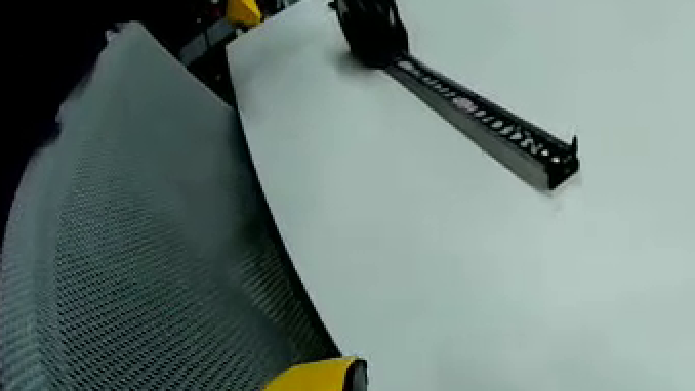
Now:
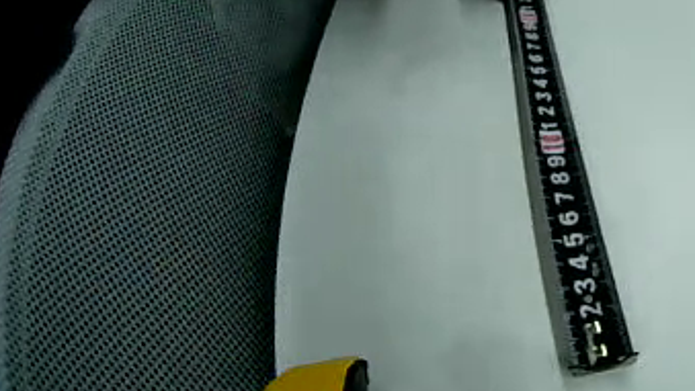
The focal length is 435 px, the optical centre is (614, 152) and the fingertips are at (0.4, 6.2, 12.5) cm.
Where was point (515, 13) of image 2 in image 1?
[396, 68]
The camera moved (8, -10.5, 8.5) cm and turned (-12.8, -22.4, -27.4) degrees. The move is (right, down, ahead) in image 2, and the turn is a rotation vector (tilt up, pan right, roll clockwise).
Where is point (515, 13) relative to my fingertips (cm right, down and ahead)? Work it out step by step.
Match in image 1: (396, 68)
Lens distortion: too large to triangulate
Depth by eye ≈ 24.5 cm
Right of the camera ≈ -5.9 cm
Down from the camera ≈ -8.3 cm
From the fingertips = (right, down, depth) - fingertips = (-5.9, -8.3, 24.5) - (0.4, 6.2, 12.5) = (-6.3, -14.5, 12.0) cm
Would closing now pinch that exact spot? no
